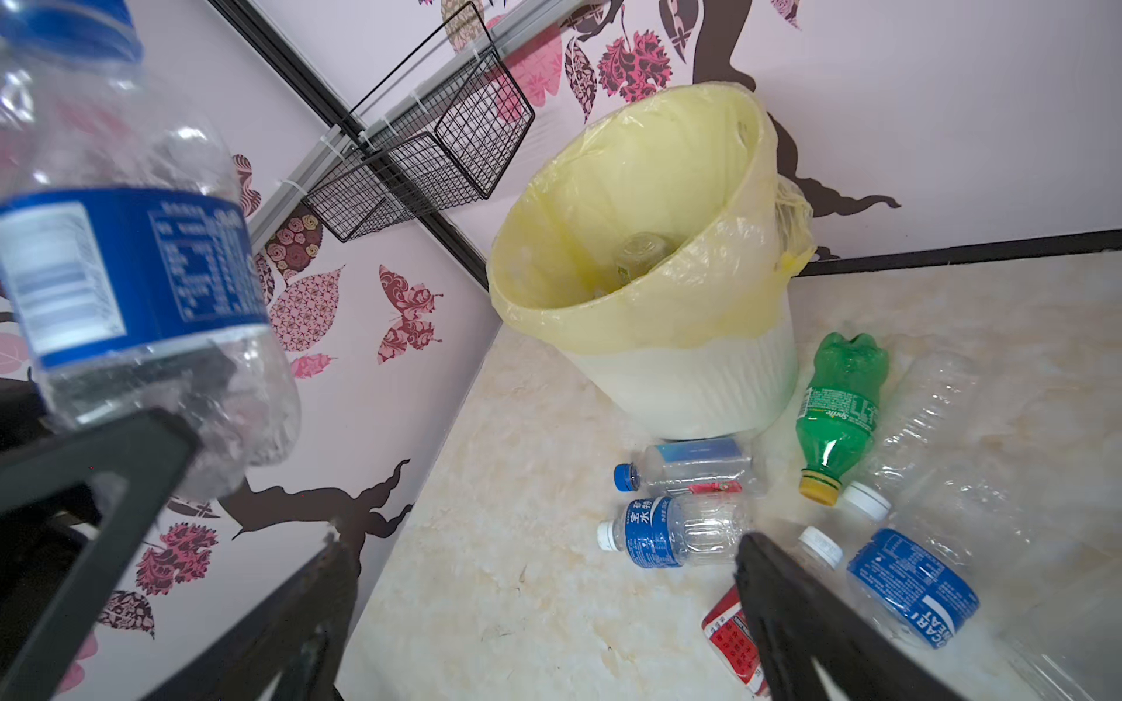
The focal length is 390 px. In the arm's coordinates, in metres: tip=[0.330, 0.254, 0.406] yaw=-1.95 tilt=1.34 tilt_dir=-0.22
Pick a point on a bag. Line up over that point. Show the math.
Bag: pixel (672, 306)
Spot straight below the gripper: below the image
Gap right in the image ≈ 0.037 m
Gap up in the image ≈ 0.170 m
Image right, in the arm's axes = (cos(yaw), sin(yaw)) = (cos(-1.95), sin(-1.95)) = (-0.370, -0.929)
Image up, in the arm's axes = (-sin(yaw), cos(yaw)) = (0.929, -0.370)
Move = gap right × image right + gap up × image up = 0.037 × (-0.370, -0.929) + 0.170 × (0.929, -0.370) = (0.144, -0.097) m
Target = tip + move = (0.330, 0.254) + (0.144, -0.097) = (0.474, 0.157) m
Length of the move = √(0.144² + (-0.097)²) = 0.174 m
Lined up before moving (within 0.02 m)? 0.174 ≥ 0.02, so no
